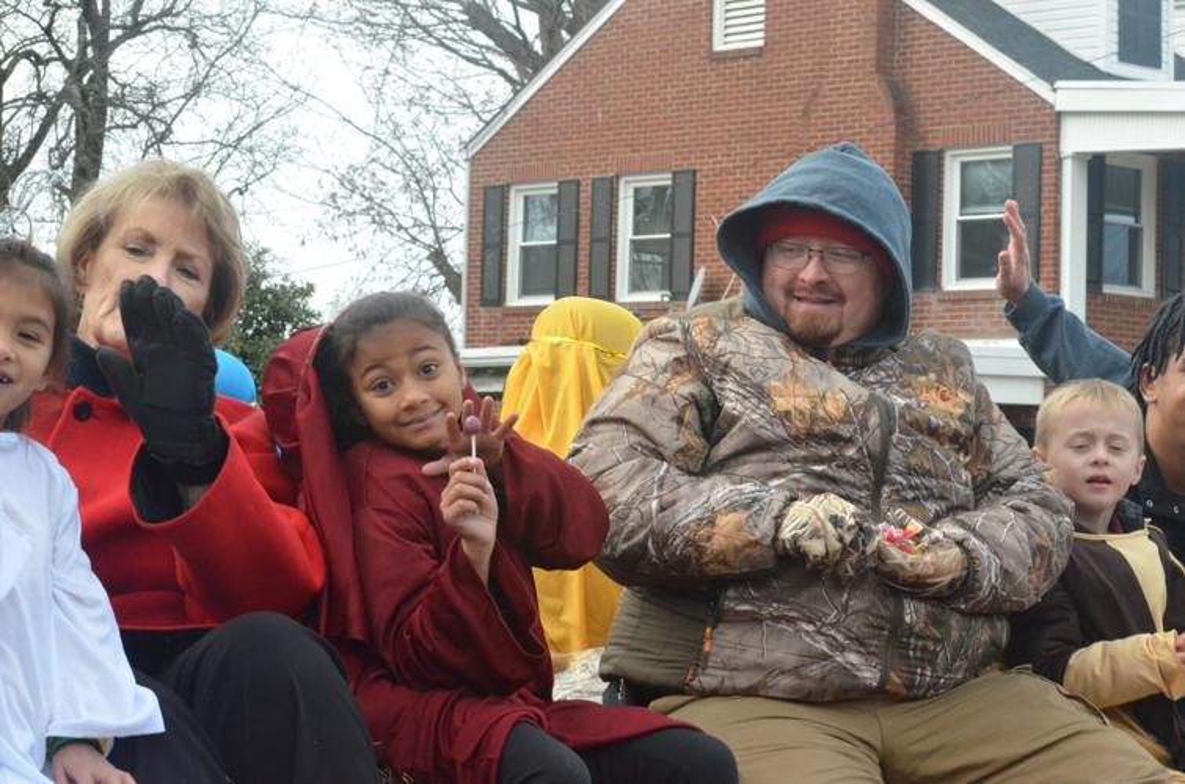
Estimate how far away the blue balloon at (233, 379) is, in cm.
420.7
